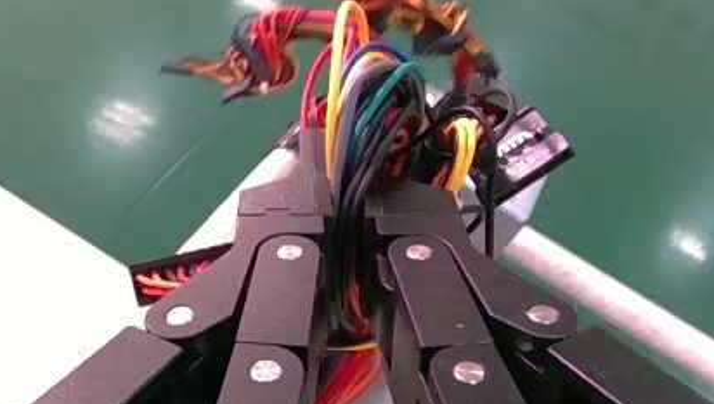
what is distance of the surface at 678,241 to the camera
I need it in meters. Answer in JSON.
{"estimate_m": 2.12}

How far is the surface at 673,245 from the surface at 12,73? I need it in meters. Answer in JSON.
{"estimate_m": 1.71}

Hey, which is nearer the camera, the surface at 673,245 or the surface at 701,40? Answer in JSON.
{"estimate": "surface at 673,245"}

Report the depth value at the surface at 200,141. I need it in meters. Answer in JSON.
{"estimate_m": 1.61}

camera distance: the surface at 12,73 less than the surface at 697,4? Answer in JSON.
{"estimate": true}

